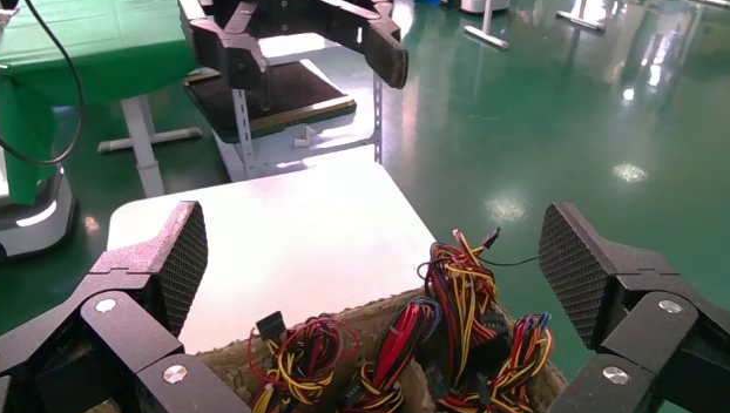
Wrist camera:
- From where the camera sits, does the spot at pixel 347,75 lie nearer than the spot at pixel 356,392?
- No
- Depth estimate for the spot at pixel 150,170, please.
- From the viewpoint of this photo, the spot at pixel 150,170 is 1.53 meters away.
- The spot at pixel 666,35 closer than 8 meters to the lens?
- Yes
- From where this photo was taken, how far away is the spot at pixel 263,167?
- The spot at pixel 263,167 is at a depth of 1.72 meters.
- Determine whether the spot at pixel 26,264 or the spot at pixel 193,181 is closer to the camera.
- For the spot at pixel 26,264 versus the spot at pixel 193,181, closer to the camera is the spot at pixel 26,264.
